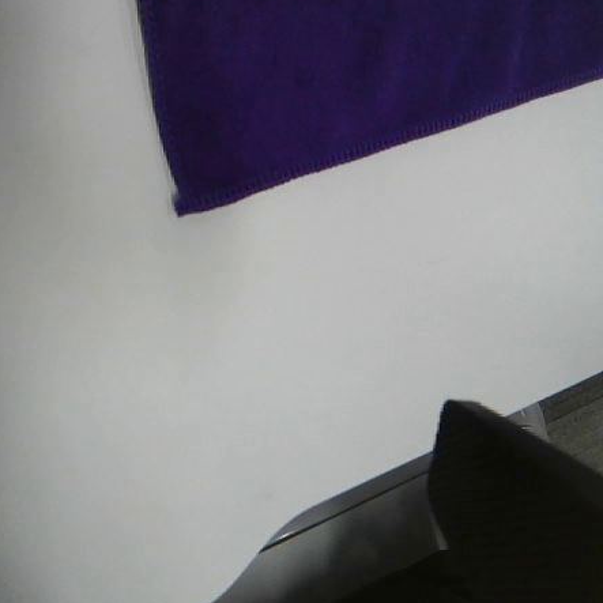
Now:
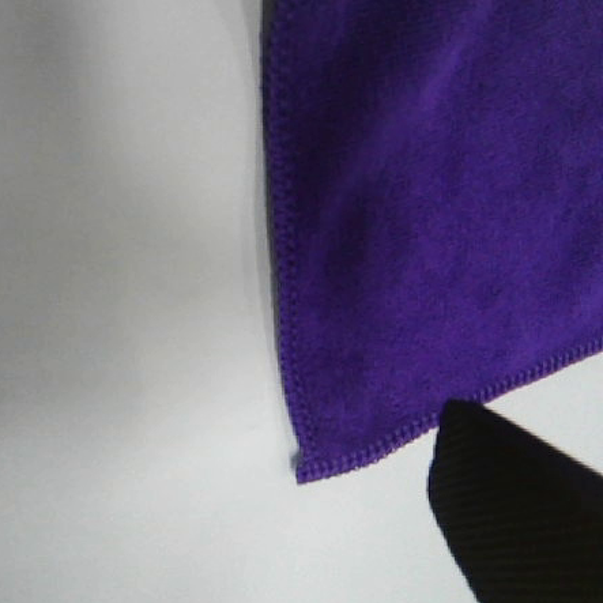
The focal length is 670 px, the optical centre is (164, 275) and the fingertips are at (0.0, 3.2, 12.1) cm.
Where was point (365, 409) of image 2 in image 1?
[222, 159]
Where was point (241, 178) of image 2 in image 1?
out of view
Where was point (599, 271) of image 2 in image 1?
[389, 72]
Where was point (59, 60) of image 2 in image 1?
out of view
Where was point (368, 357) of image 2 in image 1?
[219, 119]
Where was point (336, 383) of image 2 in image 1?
[198, 135]
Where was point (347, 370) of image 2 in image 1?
[205, 127]
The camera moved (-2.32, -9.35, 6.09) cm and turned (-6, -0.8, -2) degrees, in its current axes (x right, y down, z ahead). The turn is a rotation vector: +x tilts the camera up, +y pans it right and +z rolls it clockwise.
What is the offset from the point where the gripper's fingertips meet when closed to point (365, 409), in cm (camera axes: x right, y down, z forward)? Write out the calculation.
Same point in image 1: (222, 159)
Lens distortion: small
Corrected for the turn = (222, 159) rotated by (6, 0.8, 2) degrees = (238, 87)
Parallax in y = 87 − 409 = -322 px
Pixels from centre = 87 − 275 = -188 px
Depth = (focal length × move down − pixels from centre × move ahead) / parallax = (670 × (-9.35) − (-188) × 6.09) / (-322) = (-6264.5 − (-1144.92)) / (-322) = -5119.58 / (-322) = 15.9 cm
Right of the camera = (x − centre x) × depth / focal length = (365 − 164) × 15.9 / 670 = 4.8 cm
Down from the camera = (y − centre y) × depth / focal length = (409 − 275) × 15.9 / 670 = 3.2 cm
From the fingertips = (right, down, depth) − fingertips = (4.8, 3.2, 15.9) − (0.0, 3.2, 12.1) = (4.8, 0.0, 3.8) cm
Between the fingers? no
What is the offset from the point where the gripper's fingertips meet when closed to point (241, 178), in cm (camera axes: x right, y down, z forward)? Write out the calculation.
Same point in image 1: out of view, so can't triangulate
Depth ≈ 12.8 cm
Right of the camera = (x − centre x) × depth / focal length = (241 − 164) × 12.8 / 670 = 1.5 cm
Down from the camera = (y − centre y) × depth / focal length = (178 − 275) × 12.8 / 670 = -1.9 cm
From the fingertips = (right, down, depth) − fingertips = (1.5, -1.9, 12.8) − (0.0, 3.2, 12.1) = (1.5, -5.1, 0.7) cm
Between the fingers? no
